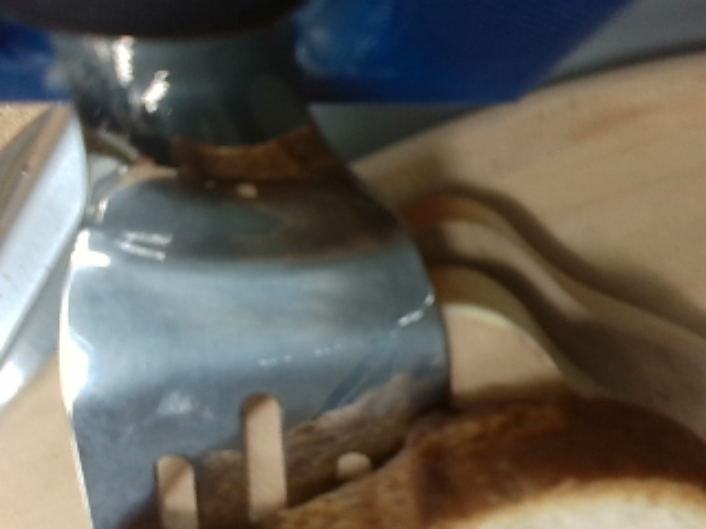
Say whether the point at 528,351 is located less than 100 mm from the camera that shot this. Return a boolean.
True
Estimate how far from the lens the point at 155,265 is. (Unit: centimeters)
7.8 cm
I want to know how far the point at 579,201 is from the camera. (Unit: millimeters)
98 mm
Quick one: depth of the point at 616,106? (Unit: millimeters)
94 mm
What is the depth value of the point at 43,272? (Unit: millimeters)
117 mm
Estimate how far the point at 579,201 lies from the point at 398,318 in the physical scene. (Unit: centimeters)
3.6 cm
